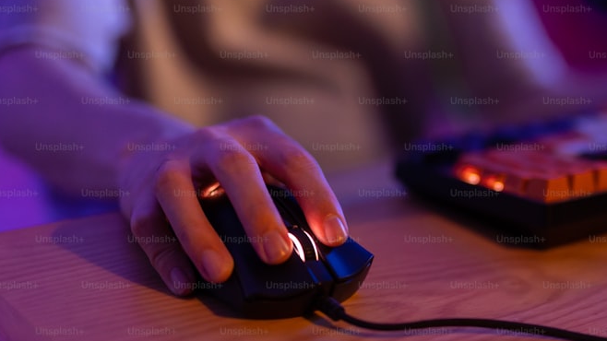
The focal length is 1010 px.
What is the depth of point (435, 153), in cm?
67.1
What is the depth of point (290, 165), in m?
0.56
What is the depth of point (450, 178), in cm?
64.7
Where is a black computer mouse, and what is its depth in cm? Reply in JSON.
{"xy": [287, 276], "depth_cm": 51.2}
